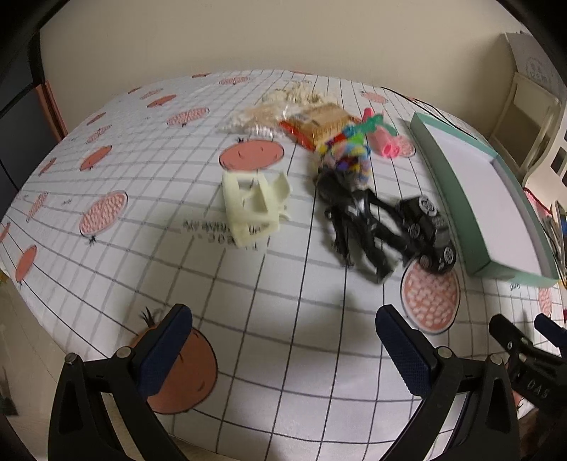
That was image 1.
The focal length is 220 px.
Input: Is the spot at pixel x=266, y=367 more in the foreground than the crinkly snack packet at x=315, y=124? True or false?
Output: True.
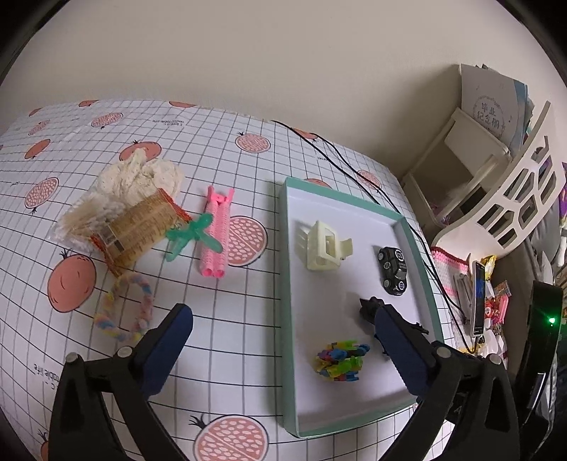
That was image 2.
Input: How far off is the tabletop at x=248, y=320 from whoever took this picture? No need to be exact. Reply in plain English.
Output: The depth of the tabletop at x=248, y=320 is 19 centimetres.
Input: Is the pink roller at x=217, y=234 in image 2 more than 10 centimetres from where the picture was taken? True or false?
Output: True.
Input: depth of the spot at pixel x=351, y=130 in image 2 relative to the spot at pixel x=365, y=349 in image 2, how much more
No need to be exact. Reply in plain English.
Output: The distance from the camera to the spot at pixel x=351, y=130 in image 2 exceeds that to the spot at pixel x=365, y=349 in image 2 by 32 centimetres.
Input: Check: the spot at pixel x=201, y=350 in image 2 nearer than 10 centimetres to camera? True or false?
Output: False.
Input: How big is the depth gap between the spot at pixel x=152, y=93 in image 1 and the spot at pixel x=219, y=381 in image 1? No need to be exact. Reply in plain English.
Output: Relative to the spot at pixel x=219, y=381 in image 1, the spot at pixel x=152, y=93 in image 1 is further back by 31 centimetres.
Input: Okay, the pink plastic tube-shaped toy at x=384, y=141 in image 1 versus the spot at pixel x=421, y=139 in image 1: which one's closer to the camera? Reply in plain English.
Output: Of the pink plastic tube-shaped toy at x=384, y=141 in image 1 and the spot at pixel x=421, y=139 in image 1, the camera is closer to the pink plastic tube-shaped toy at x=384, y=141 in image 1.
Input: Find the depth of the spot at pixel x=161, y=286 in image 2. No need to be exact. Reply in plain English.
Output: From the look of it, the spot at pixel x=161, y=286 in image 2 is 18 centimetres from the camera.
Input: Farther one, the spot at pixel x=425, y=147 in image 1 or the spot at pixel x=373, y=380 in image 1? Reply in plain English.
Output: Of the pair the spot at pixel x=425, y=147 in image 1 and the spot at pixel x=373, y=380 in image 1, the one farther out is the spot at pixel x=425, y=147 in image 1.
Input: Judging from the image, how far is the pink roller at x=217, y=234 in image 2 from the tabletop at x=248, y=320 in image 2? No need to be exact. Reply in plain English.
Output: The vector from the pink roller at x=217, y=234 in image 2 to the tabletop at x=248, y=320 in image 2 has a length of 9 centimetres.
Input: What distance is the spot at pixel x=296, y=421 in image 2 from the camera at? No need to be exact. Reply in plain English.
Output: Seen from the camera, the spot at pixel x=296, y=421 in image 2 lies at a depth of 13 centimetres.
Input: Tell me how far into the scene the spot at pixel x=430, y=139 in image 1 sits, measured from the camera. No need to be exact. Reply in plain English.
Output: From where the picture was taken, the spot at pixel x=430, y=139 in image 1 is about 22 centimetres away.
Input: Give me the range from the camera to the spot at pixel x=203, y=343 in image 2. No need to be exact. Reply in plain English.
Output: The z-distance from the camera to the spot at pixel x=203, y=343 in image 2 is 17 centimetres.
